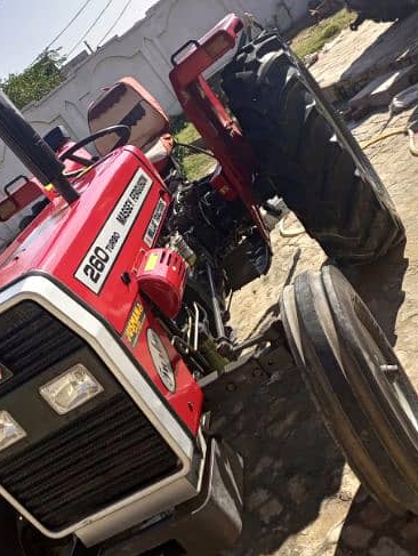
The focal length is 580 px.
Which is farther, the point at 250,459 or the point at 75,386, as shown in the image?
the point at 250,459

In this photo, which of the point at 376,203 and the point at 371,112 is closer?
the point at 376,203

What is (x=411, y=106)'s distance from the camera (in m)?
4.81

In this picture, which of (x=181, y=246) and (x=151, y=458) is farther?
(x=181, y=246)

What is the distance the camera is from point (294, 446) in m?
2.62

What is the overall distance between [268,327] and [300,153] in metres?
1.30

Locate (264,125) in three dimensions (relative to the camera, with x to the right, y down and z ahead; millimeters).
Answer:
(284, -797, 3061)

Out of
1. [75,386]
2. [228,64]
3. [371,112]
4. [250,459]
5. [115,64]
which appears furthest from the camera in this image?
[115,64]

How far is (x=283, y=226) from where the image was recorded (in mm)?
4685

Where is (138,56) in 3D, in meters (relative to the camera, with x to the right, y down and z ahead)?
(-1.78, -5.60, 14.60)

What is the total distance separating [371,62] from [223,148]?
3.60 metres

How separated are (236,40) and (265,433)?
7.04 ft

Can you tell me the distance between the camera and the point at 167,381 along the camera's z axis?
78.7 inches

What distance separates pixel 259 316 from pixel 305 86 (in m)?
1.43

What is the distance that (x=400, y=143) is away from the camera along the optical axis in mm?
4403

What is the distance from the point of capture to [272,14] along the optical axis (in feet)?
49.0

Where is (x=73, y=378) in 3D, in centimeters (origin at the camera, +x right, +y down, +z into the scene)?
(-39, 29, 165)

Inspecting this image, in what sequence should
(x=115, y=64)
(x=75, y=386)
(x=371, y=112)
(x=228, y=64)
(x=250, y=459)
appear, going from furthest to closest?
1. (x=115, y=64)
2. (x=371, y=112)
3. (x=228, y=64)
4. (x=250, y=459)
5. (x=75, y=386)

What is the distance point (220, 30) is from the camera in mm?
3118

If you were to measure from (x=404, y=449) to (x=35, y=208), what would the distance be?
259 centimetres

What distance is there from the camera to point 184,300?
2822mm

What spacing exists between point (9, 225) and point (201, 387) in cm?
1351

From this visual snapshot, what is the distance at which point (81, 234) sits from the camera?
2038mm
